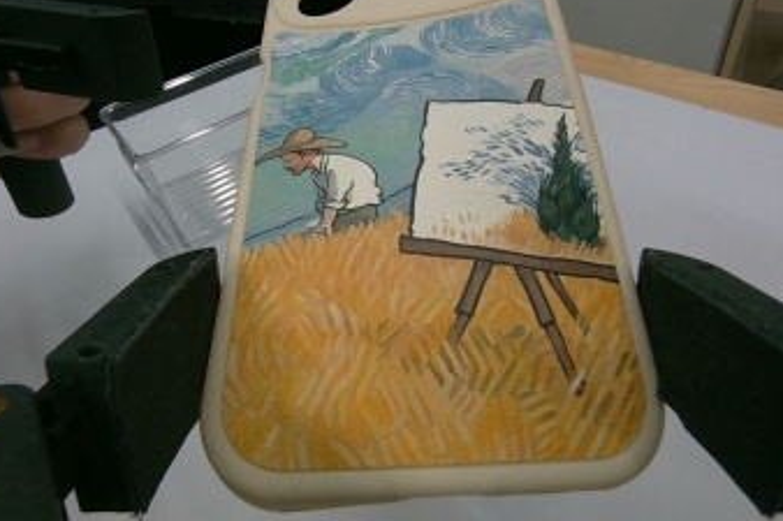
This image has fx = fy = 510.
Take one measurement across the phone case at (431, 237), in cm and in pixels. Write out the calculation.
Physical span ≈ 7.0 cm
Opposite edges: (232, 237), (619, 237)
Apparent span = 619 - 232 = 387 px
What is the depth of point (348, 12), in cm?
12.8
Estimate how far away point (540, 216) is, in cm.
8.9
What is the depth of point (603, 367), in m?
0.079
